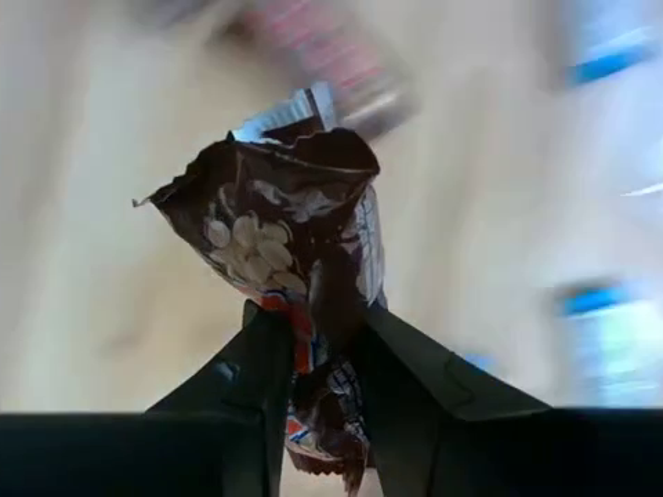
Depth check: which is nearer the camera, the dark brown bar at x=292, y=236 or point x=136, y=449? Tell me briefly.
Point x=136, y=449, by the look of it.
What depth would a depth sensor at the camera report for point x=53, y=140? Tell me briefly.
Around 7.3 in.
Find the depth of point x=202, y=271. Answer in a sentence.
It's 8.1 in away.
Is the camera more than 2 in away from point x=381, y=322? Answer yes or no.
yes
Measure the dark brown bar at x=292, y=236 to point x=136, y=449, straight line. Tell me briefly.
Roughly 2.2 in in a straight line.
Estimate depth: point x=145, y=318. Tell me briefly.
Roughly 7.8 in.
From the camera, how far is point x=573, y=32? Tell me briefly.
Estimated at 10.2 in.
